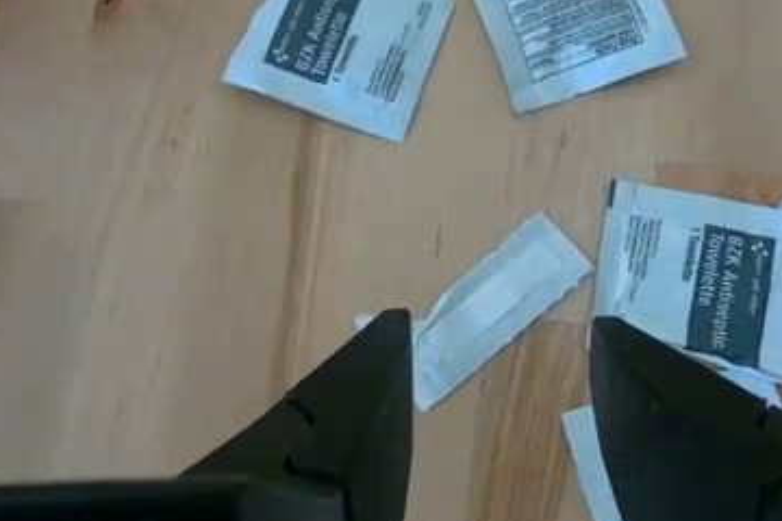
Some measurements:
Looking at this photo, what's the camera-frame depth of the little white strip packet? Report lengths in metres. 0.194 meters
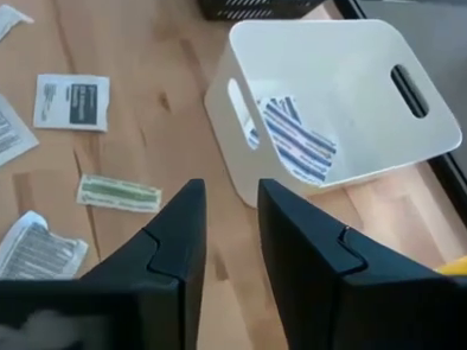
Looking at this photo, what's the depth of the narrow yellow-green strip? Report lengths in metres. 0.286 meters
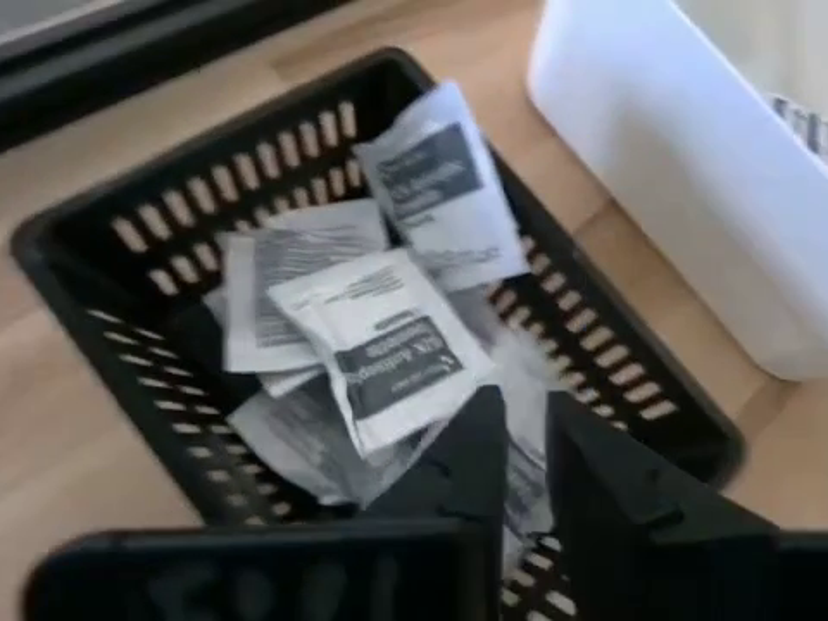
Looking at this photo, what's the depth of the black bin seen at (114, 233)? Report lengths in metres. 0.138 meters
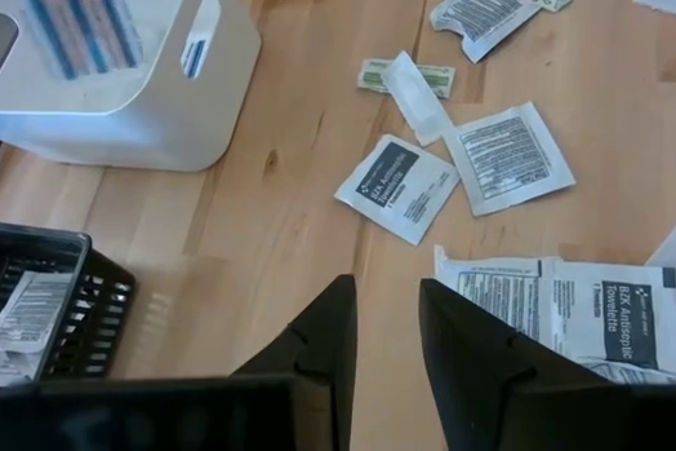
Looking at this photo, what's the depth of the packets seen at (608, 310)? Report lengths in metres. 0.185 meters
